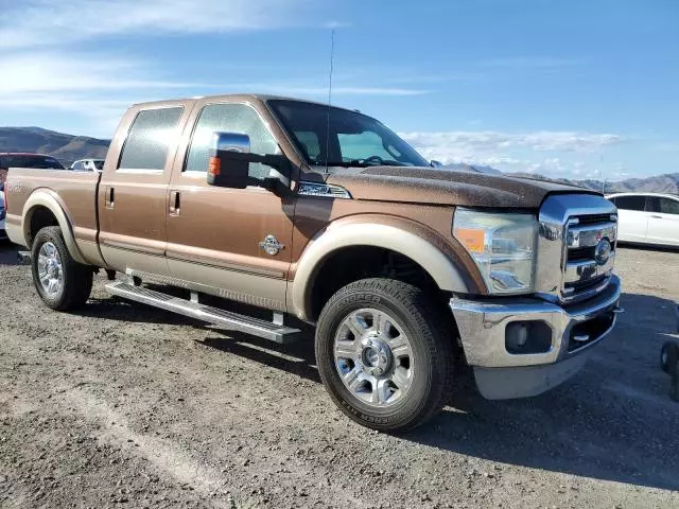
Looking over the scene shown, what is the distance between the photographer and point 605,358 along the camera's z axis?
5.16 m

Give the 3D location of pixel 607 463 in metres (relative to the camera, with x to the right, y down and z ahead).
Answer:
(1.49, 1.16, 3.29)

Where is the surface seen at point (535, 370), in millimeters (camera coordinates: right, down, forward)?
(1103, 655, 3340)

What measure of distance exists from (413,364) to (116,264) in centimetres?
320

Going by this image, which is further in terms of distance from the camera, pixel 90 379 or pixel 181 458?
pixel 90 379

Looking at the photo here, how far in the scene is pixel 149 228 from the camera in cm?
491

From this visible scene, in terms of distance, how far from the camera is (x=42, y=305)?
6.33m

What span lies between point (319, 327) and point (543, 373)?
1357mm

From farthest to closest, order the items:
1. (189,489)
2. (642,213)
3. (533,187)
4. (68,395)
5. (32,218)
(642,213)
(32,218)
(68,395)
(533,187)
(189,489)

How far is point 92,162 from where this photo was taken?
20.8 m

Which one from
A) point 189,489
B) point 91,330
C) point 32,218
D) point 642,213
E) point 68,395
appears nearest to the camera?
point 189,489

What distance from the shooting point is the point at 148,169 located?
16.5ft

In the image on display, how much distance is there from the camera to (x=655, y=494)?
2.98m

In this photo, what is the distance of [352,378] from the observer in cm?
365

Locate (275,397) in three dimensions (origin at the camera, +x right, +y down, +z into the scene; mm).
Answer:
(-438, 973, 4039)

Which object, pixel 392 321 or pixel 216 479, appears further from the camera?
pixel 392 321

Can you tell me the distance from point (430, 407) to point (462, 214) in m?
1.10

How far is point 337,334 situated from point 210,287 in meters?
1.32

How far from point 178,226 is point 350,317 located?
1.77 meters

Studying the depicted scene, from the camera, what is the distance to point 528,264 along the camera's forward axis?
10.5 ft

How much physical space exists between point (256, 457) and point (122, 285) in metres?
2.81

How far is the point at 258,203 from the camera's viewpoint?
4090 millimetres

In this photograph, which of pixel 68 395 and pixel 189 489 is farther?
pixel 68 395
